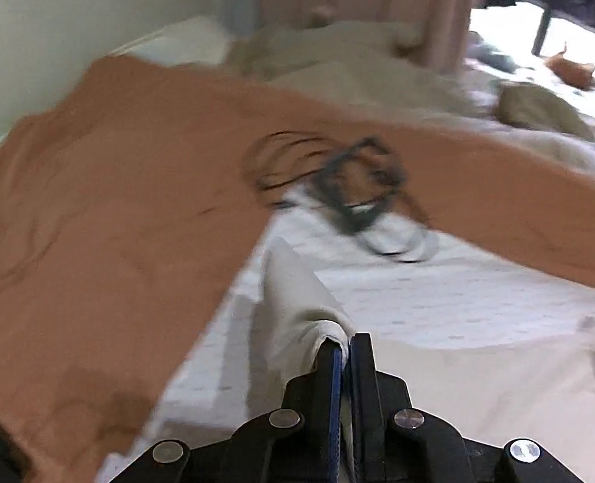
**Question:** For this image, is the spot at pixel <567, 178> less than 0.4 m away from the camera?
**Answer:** Nope

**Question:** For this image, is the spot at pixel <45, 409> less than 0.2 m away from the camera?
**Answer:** Nope

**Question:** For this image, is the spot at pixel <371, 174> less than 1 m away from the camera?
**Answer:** Yep

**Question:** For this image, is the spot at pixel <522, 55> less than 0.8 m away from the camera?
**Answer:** Nope

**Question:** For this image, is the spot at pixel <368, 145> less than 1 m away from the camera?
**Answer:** Yep

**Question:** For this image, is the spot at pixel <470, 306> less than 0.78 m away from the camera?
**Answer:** Yep

